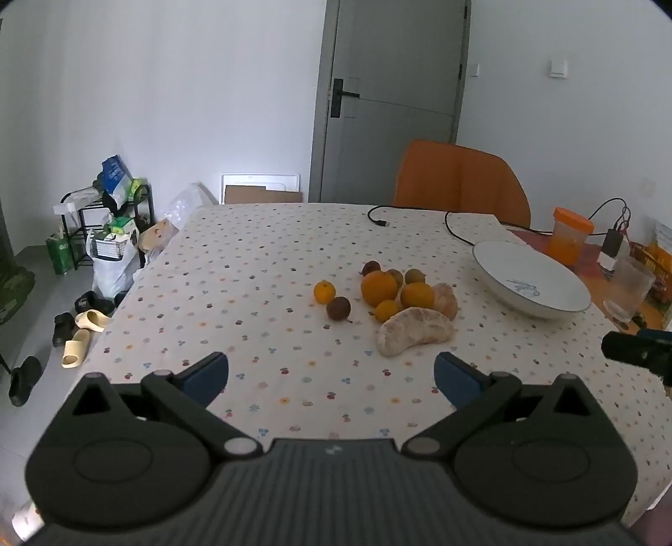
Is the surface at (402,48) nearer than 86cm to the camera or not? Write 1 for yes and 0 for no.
0
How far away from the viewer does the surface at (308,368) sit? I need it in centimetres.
26.7cm.
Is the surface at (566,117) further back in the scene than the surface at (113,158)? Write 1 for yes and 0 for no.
0
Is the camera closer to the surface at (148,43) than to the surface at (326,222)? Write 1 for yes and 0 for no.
0
